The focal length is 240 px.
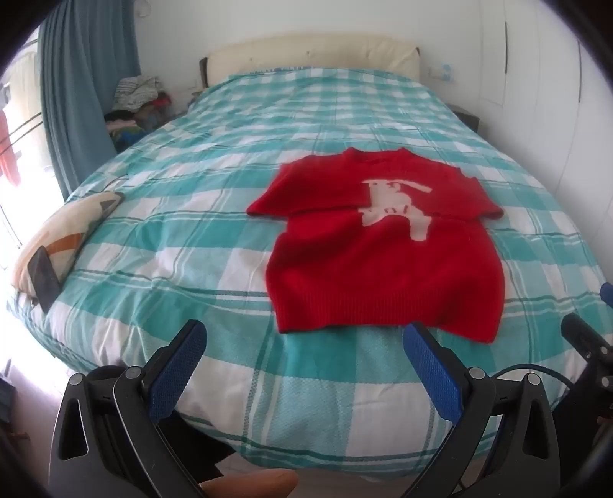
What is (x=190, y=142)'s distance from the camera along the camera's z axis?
29.84 inches

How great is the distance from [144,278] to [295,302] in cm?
24.3

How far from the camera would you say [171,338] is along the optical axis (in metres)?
0.222

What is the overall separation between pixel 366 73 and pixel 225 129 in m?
1.089

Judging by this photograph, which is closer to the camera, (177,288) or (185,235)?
(177,288)

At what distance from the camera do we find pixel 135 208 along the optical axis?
479 mm

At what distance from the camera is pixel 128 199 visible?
518mm

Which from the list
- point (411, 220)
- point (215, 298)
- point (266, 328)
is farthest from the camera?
point (411, 220)

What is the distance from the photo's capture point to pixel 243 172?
1.657 feet

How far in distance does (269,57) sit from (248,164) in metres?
1.432

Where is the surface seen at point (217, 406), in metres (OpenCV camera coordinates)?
(-0.084, 0.147, 0.185)

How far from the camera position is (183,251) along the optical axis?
35.1 centimetres

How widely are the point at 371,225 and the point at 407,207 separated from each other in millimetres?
105

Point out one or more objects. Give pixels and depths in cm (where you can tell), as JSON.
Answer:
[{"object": "small red knit sweater", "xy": [383, 253], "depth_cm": 30.6}, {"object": "blue curtain", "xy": [84, 77]}, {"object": "patterned cushion", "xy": [65, 233]}, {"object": "dark phone", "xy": [42, 277]}]

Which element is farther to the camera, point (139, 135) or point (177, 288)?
point (139, 135)

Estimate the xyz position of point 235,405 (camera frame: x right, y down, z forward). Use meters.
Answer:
(-0.065, 0.144, 0.185)

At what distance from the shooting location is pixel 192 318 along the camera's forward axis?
9.73 inches

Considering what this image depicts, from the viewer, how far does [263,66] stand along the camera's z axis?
51.29 inches
